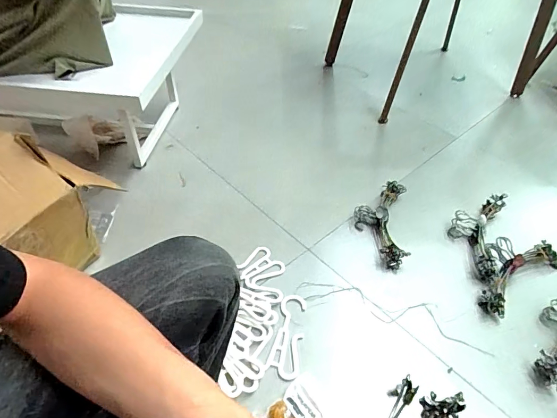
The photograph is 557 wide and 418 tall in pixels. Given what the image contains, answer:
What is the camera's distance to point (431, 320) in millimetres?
851

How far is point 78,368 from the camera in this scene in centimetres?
31.2

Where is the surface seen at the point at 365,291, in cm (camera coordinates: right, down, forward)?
(20.8, 19.8, 90.1)

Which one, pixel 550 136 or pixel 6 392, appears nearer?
pixel 6 392

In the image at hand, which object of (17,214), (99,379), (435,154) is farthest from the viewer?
(435,154)

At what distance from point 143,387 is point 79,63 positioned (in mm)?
935

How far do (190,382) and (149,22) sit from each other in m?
1.355

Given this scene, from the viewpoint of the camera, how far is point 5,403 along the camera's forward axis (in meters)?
0.343

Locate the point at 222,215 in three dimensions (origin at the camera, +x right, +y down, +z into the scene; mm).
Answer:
(-161, 19, 1080)

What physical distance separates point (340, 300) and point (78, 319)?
0.658 meters

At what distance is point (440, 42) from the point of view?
1.856m

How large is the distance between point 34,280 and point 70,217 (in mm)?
491

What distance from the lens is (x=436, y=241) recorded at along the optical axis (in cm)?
100.8

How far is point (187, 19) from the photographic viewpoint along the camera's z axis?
1.290 meters

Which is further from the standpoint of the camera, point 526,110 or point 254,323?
point 526,110

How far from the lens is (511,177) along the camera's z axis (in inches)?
51.50

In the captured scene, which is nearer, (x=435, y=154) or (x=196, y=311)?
(x=196, y=311)

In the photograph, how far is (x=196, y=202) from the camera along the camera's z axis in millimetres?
1106

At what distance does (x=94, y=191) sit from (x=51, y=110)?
34.2 centimetres

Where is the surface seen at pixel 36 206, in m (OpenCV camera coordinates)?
(-0.479, -0.005, 0.744)

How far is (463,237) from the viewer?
1016 mm

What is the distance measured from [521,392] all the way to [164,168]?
1052mm

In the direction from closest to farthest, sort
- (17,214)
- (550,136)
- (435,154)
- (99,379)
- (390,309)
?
1. (99,379)
2. (17,214)
3. (390,309)
4. (435,154)
5. (550,136)
